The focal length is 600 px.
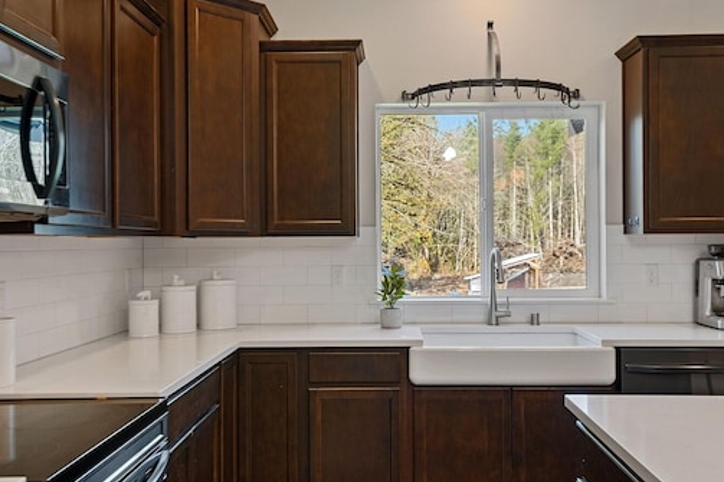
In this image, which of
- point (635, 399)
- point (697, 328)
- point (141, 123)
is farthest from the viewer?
point (697, 328)

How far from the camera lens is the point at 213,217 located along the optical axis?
2.80 metres

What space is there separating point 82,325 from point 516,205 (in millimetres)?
2270

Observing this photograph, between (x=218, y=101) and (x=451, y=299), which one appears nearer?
(x=218, y=101)

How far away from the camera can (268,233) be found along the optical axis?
2974 mm

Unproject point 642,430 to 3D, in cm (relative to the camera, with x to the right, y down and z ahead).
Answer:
(65, 44, 136)

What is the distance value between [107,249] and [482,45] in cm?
222

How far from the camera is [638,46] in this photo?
9.63 feet

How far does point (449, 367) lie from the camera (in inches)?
105

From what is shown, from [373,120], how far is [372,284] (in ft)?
2.99

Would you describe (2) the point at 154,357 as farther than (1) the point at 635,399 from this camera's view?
Yes

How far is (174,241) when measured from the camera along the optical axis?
10.8 feet

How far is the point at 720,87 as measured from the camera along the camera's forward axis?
2853mm

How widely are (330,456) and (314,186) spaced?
49.9 inches

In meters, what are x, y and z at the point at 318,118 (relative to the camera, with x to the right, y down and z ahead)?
(-0.21, -0.61, 2.95)

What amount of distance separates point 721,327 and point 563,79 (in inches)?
59.6

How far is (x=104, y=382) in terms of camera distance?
6.37ft

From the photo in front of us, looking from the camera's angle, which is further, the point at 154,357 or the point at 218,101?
the point at 218,101

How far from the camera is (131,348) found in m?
2.52

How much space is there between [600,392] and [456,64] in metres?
1.85

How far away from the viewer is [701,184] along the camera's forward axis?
2.88 m

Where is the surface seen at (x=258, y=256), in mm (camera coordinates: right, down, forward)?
(-566, 86, 3294)

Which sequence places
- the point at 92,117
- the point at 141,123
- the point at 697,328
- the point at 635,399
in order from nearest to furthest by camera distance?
the point at 635,399, the point at 92,117, the point at 141,123, the point at 697,328
